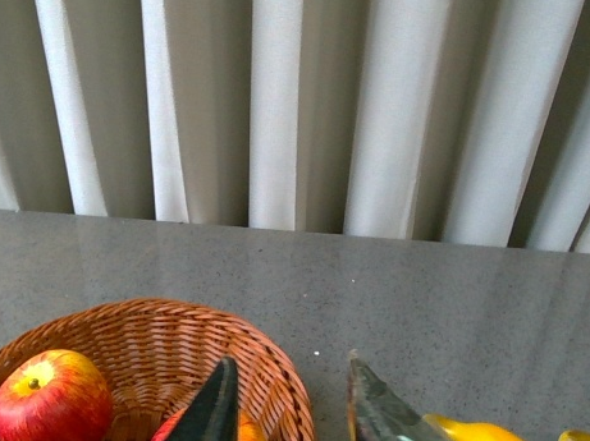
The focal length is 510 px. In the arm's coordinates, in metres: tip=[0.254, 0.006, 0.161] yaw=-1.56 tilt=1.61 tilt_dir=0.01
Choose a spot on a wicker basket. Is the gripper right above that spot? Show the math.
Wicker basket: at (155, 348)
Going straight down, the gripper lands: below the picture
Gap right in the picture ≈ -0.072 m
Gap up in the picture ≈ 0.260 m
Picture right, in the arm's axes = (cos(yaw), sin(yaw)) = (cos(-1.56), sin(-1.56)) = (0.011, -1.000)
Picture up, in the arm's axes = (-sin(yaw), cos(yaw)) = (1.000, 0.011)
Move = gap right · picture right + gap up · picture up = -0.072 · (0.011, -1.000) + 0.260 · (1.000, 0.011) = (0.259, 0.075) m
New position = tip + move = (0.254, 0.006) + (0.259, 0.075) = (0.513, 0.081) m
Length of the move = √(0.259² + 0.075²) = 0.270 m
Lined up (within 0.02 m)? 0.270 ≥ 0.02, so no
